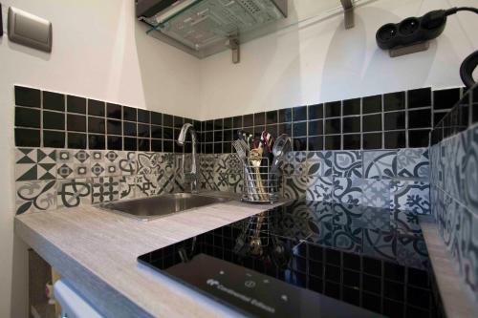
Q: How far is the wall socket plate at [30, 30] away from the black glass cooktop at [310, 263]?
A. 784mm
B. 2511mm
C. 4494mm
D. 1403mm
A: A. 784mm
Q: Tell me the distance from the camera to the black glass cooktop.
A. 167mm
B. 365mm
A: B. 365mm
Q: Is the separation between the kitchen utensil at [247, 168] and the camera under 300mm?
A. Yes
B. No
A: B. No
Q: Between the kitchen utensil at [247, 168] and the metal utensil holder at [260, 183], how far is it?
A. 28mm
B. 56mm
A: B. 56mm
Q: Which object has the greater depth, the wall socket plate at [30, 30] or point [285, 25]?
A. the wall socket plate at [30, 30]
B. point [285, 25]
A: B. point [285, 25]
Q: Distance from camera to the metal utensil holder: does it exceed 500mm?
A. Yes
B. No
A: A. Yes
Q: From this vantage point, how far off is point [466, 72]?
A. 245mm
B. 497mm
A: B. 497mm
